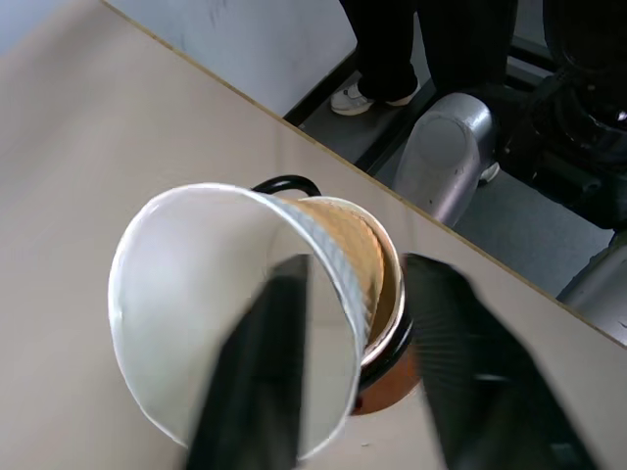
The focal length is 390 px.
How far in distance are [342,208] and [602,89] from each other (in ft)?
0.891

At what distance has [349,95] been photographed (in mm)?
1134

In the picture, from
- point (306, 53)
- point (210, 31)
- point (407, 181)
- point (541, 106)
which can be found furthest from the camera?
point (306, 53)

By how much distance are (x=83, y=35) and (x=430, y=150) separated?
0.387 m

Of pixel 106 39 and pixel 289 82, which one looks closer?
pixel 106 39

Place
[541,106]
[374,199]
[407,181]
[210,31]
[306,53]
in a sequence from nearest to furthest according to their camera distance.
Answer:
[374,199] < [541,106] < [407,181] < [210,31] < [306,53]

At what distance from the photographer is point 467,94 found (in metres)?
0.417

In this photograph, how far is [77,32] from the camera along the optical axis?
1.292 ft

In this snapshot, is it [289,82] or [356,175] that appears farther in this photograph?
[289,82]

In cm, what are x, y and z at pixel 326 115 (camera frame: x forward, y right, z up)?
(116.9, 3.5, 37.1)

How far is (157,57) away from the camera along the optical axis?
36.6cm

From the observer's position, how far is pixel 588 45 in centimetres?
25.9

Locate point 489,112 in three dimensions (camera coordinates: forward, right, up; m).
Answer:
(0.403, 0.183, 0.132)

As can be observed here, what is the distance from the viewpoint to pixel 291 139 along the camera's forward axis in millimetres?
310

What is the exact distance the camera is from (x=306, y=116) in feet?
3.740

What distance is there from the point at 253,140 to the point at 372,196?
112 millimetres

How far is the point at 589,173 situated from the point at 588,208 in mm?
44

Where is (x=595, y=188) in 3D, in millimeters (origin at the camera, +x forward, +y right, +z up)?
(346, 253, 44)

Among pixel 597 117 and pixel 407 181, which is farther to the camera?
pixel 407 181

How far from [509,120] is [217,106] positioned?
0.939 ft

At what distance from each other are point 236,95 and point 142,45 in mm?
126

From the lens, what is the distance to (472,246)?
25.0 cm

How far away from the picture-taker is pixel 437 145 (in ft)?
1.397
